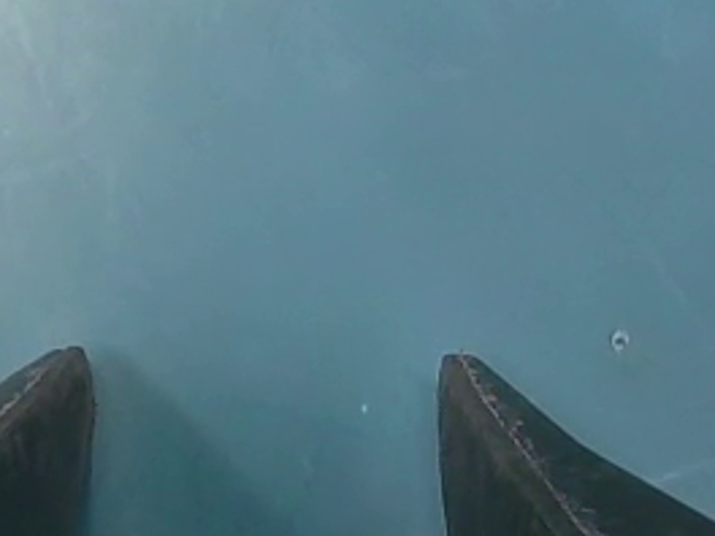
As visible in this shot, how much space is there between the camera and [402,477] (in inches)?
6.43

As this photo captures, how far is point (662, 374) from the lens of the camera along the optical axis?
17.4 centimetres

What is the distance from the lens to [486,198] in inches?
6.59

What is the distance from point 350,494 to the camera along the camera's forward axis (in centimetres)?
16.1

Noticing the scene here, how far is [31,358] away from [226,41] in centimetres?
5.4

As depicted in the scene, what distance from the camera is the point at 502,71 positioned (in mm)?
168

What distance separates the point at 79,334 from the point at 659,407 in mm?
92

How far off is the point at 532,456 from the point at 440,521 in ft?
0.209

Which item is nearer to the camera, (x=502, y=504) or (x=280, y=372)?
(x=502, y=504)

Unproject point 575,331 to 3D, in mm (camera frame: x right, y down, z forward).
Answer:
(34, 10, 171)

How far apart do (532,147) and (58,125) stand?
73 millimetres

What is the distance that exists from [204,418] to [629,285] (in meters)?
0.071

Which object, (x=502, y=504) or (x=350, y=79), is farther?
(x=350, y=79)

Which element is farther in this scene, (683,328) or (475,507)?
(683,328)

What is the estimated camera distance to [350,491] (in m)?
0.161

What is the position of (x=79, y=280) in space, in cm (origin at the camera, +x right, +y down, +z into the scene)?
(-4.0, 0.2, 15.2)

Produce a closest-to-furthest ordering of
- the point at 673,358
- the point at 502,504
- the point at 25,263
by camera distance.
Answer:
the point at 502,504
the point at 25,263
the point at 673,358

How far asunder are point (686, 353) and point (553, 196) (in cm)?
3.4

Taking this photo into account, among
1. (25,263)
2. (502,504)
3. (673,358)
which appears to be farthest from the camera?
(673,358)

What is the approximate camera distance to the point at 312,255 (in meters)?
0.160

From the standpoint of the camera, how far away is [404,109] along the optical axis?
164 millimetres

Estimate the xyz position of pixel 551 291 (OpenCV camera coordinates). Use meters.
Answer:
(0.030, 0.004, 0.170)

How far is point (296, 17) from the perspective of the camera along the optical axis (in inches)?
6.31
